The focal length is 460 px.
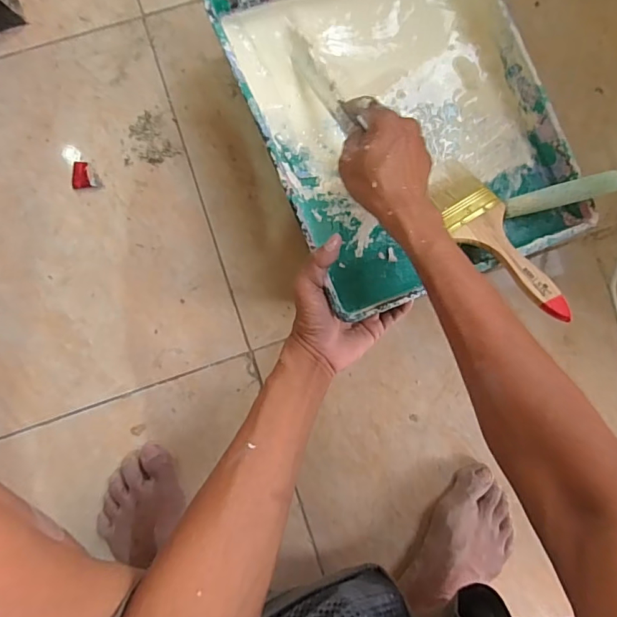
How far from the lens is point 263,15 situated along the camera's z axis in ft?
1.490

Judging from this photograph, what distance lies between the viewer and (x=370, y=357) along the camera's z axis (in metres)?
0.509

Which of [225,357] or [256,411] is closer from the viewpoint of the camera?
[256,411]

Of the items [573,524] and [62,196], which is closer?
[573,524]

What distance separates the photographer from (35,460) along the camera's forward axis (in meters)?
0.517

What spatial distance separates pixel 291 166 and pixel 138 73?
0.719 ft

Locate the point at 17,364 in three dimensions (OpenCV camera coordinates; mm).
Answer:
(-305, 54, 518)

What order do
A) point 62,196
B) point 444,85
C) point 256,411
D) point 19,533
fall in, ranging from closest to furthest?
point 19,533 < point 256,411 < point 444,85 < point 62,196

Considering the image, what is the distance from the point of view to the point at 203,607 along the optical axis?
0.289 meters

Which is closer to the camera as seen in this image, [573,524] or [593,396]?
[573,524]

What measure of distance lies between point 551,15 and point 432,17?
0.154 m

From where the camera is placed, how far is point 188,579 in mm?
293

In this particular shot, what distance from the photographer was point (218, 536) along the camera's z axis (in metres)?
0.312

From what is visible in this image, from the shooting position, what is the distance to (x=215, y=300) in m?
0.511

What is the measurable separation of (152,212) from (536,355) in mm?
410

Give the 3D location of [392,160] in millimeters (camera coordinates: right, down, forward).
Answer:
(67, -118, 346)

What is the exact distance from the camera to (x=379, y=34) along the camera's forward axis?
1.518ft

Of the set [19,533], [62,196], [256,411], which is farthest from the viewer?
[62,196]

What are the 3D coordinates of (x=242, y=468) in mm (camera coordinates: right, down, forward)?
(-45, 110, 342)

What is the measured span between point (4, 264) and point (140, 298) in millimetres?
147

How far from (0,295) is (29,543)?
34.6 cm

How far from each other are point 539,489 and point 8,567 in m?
0.282

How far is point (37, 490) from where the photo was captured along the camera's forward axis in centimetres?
51.7
